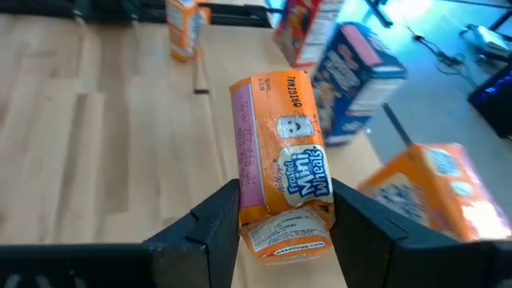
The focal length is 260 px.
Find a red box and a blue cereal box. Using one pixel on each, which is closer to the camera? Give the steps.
Red box: at (302, 33), depth: about 35.0 cm
Blue cereal box: at (360, 75), depth: about 23.0 cm
Depths: 23.0 < 35.0
Closer to the camera: blue cereal box
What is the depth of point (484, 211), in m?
0.16
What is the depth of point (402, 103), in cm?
203.3
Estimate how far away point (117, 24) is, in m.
0.58
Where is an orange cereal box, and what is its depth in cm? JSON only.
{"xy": [427, 184], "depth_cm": 17.6}
